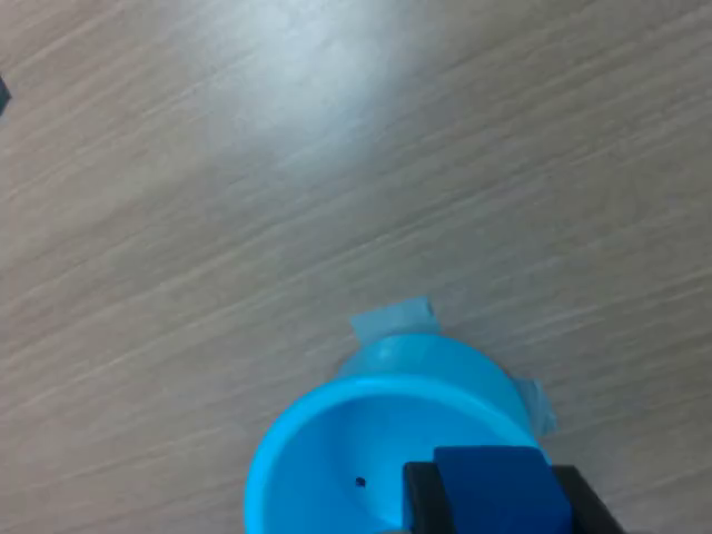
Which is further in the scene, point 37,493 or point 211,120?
point 37,493

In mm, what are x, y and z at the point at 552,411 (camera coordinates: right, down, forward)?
(77, 56, 267)

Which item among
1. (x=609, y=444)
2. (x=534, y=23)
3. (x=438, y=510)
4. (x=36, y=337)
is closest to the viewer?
(x=438, y=510)

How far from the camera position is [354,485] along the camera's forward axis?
0.909ft

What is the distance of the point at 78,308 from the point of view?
30.1 cm

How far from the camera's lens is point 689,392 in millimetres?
256

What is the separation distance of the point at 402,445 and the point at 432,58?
0.498ft

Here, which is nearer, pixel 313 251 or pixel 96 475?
pixel 313 251

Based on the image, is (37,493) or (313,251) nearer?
(313,251)

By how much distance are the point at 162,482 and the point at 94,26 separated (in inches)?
7.77

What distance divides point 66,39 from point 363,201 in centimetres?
13.7

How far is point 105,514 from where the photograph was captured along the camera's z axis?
32.0cm

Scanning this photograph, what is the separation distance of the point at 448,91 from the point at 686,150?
8.5cm

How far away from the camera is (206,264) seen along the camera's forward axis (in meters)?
0.284

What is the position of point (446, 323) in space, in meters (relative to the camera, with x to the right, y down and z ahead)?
(0.036, 0.021, 0.269)

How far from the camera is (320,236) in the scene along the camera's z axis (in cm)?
27.2

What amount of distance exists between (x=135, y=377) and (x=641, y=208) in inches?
8.62

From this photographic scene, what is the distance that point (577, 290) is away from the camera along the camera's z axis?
10.09 inches

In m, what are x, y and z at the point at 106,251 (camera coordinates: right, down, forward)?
(-0.106, -0.007, 0.292)

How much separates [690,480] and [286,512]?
6.09 inches

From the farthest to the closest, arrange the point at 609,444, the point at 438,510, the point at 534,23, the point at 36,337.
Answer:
the point at 36,337 > the point at 609,444 > the point at 534,23 > the point at 438,510

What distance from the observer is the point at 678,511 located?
0.872ft

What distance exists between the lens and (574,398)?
0.265 metres
